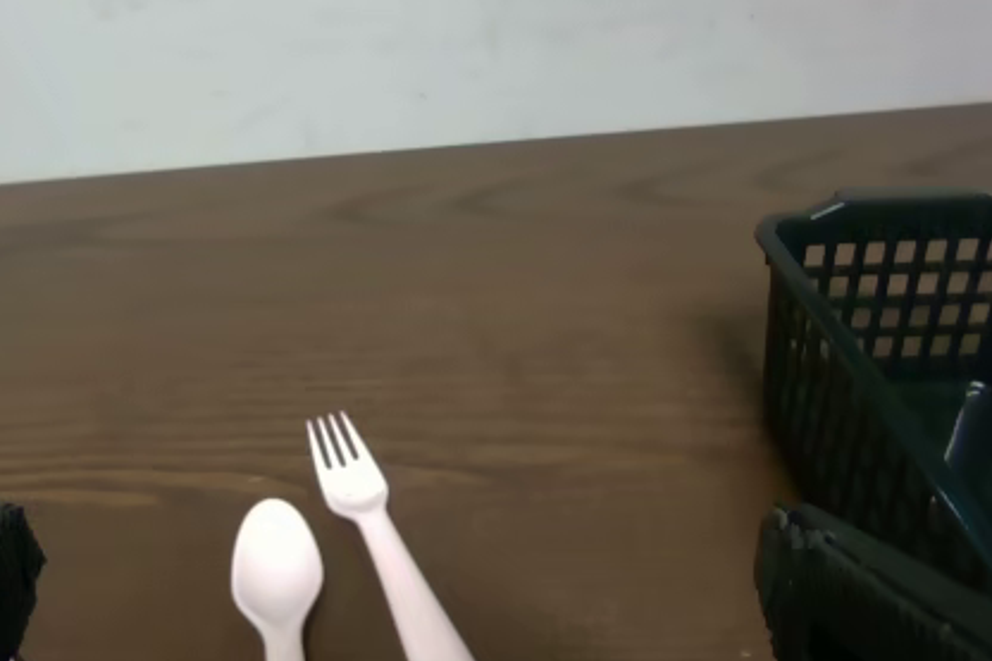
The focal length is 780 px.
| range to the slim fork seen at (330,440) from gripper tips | 25.1 centimetres |
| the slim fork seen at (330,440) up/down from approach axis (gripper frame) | down 14.5 centimetres |
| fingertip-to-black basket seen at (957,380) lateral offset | right 24.8 centimetres |
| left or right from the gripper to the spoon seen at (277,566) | left |
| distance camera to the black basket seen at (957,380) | 33.3 centimetres |
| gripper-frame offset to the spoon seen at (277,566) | left 4.0 centimetres, down 14.8 centimetres, forward 13.5 centimetres |
